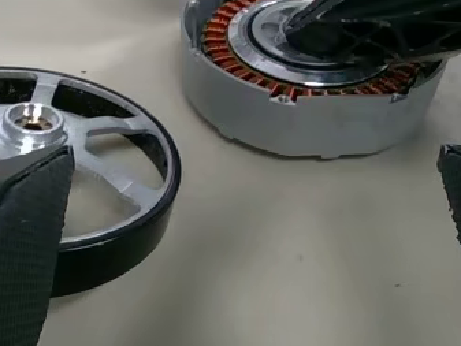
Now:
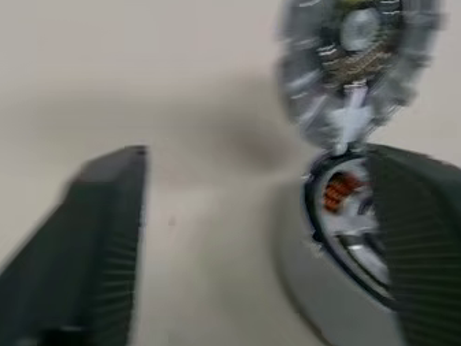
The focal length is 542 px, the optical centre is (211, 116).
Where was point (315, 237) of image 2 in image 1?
[195, 46]
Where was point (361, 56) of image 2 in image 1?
out of view
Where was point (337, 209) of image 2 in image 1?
[228, 25]
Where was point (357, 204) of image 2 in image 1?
[248, 16]
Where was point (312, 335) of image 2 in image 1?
[216, 138]
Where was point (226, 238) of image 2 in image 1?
[136, 77]
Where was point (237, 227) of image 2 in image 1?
[147, 66]
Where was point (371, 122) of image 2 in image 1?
out of view
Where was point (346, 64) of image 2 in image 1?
out of view
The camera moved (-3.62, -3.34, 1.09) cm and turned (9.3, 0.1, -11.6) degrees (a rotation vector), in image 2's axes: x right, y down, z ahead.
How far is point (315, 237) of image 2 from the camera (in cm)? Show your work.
Same point in image 1: (195, 46)
Lens distortion: small
Corrected for the turn = (195, 46) rotated by (-9.3, -0.1, 11.6) degrees = (200, 132)
Parallax in x = 200 - 315 = -115 px
Pixels from centre = 200 - 211 = -11 px
Depth = (focal length × move right - pixels from centre × move ahead) / parallax = (542 × (-3.62) - (-11) × 1.09) / (-115) = (-1962.04 - (-11.99)) / (-115) = -1950.05 / (-115) = 17.0 cm
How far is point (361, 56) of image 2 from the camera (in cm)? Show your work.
Same point in image 1: out of view, so can't triangulate
Depth by eye ≈ 22.0 cm
